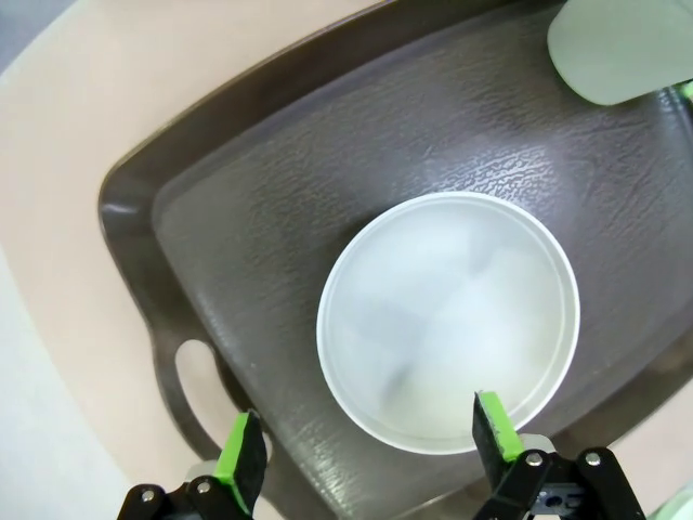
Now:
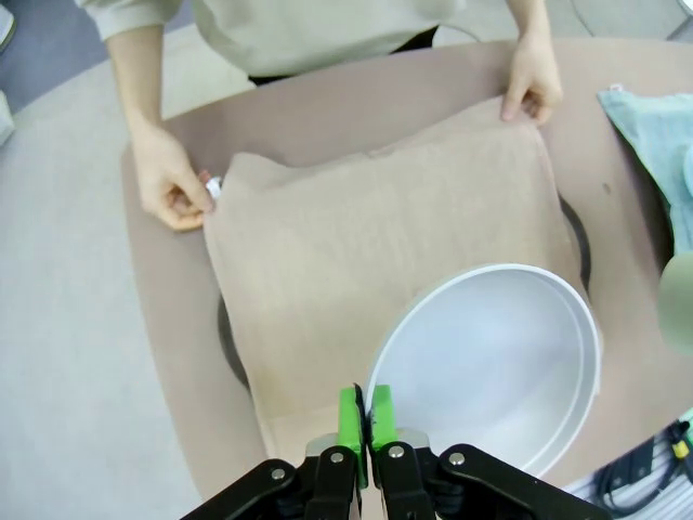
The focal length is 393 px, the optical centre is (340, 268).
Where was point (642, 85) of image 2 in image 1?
out of view
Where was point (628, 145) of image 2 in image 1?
out of view
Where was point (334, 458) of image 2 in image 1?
on the gripper
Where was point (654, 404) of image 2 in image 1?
out of view
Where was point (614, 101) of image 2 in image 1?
out of view
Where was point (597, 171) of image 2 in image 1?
out of view
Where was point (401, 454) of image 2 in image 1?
on the gripper
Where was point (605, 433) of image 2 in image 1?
out of view
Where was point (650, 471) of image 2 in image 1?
out of view
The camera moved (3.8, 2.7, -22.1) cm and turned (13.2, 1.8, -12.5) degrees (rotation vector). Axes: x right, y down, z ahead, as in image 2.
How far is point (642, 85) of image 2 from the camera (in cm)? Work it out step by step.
Match in image 1: out of view, so can't triangulate
Depth by eye: about 50.7 cm
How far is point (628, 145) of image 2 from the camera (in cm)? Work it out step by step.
Match in image 1: out of view, so can't triangulate
Depth by eye: about 48.6 cm
